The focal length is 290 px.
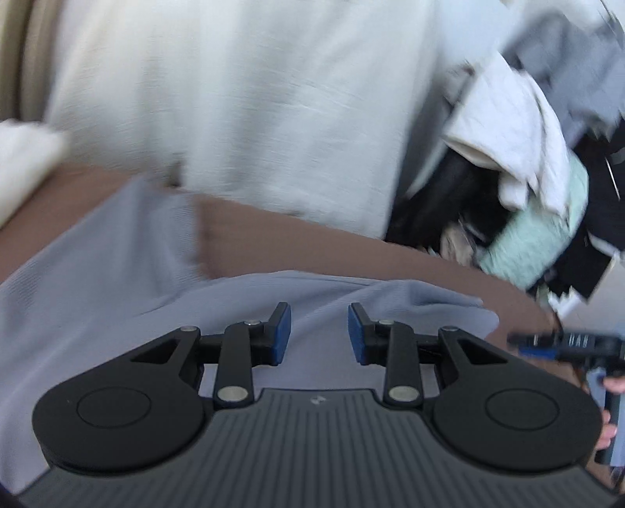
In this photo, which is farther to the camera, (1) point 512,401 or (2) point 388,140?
(2) point 388,140

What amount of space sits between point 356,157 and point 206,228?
14.80 inches

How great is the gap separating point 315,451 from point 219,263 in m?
0.310

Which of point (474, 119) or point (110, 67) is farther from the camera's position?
point (474, 119)

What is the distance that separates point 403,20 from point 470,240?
2.509ft

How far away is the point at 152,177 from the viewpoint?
1.706 ft

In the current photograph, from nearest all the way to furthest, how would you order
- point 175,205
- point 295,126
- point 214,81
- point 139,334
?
point 139,334 < point 175,205 < point 214,81 < point 295,126

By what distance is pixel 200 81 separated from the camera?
41.9 cm

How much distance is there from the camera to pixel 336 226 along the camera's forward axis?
2.186 ft

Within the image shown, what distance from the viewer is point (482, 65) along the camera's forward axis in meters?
0.620

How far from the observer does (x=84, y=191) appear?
0.309 m

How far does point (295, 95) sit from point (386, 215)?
14.09 inches

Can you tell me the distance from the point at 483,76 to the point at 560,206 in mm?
414

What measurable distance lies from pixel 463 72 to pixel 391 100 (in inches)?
16.51

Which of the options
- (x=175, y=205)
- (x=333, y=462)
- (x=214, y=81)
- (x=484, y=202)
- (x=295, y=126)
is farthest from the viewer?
(x=484, y=202)

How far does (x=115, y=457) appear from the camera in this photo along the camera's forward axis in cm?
3.5

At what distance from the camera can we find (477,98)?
1.976 feet

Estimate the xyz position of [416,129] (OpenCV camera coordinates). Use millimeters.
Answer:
(318, -390, 845)

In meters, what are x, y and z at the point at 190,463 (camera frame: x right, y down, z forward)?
(-0.024, 0.040, 0.040)

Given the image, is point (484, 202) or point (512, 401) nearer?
point (512, 401)

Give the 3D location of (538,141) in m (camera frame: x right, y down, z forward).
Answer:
(0.607, -0.300, 0.590)

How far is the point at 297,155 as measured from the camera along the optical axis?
22.59 inches

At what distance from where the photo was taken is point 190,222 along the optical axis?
0.326m
